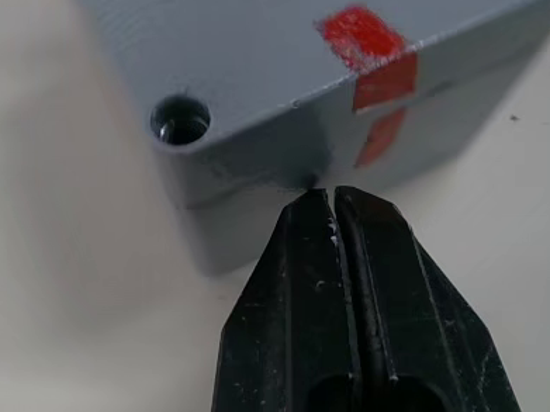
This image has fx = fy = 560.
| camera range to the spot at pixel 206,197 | 8.1 cm |
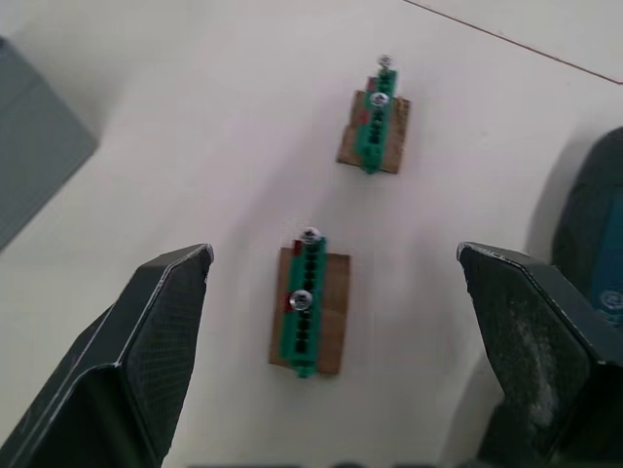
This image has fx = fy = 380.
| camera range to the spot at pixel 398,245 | 14.0 cm |
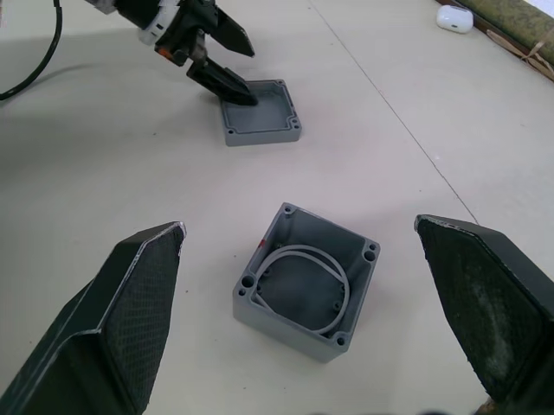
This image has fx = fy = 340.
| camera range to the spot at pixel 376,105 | 37.5 cm |
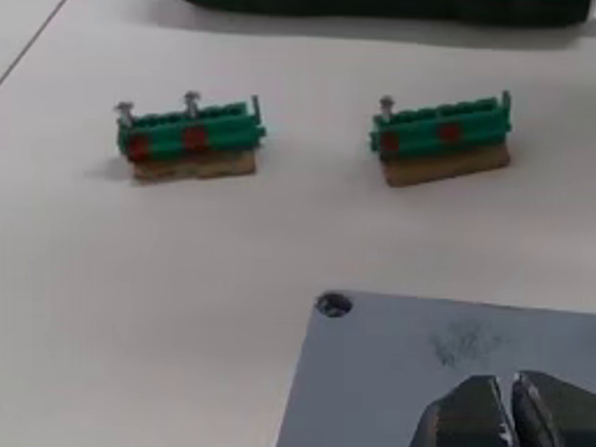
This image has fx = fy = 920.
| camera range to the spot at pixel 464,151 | 31.8 cm |
